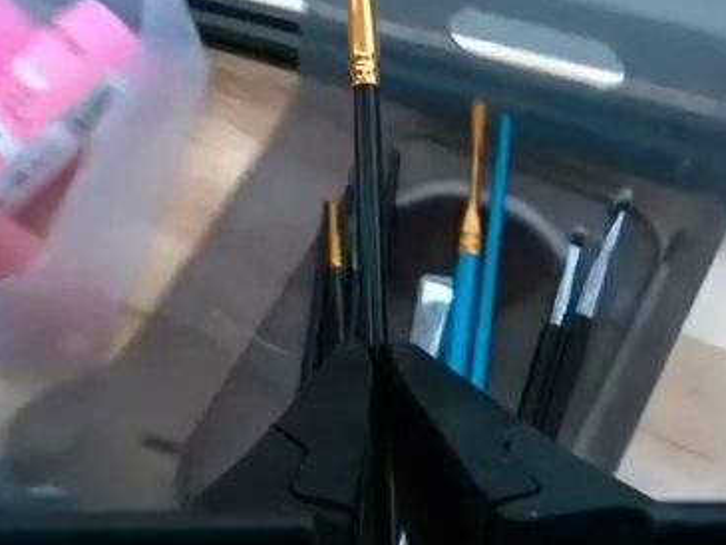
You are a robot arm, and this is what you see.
For the log: distance between the grey bin near (691, 134) and pixel (181, 366), in cm? Format: JSON Answer: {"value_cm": 19.8}
Compared with the grey bin near (691, 134), is pixel (372, 339) farther from the camera? Format: JSON Answer: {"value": false}
how far away is pixel (26, 128) from the camera in this shot
(Unit: cm) Format: JSON Answer: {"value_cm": 26.5}
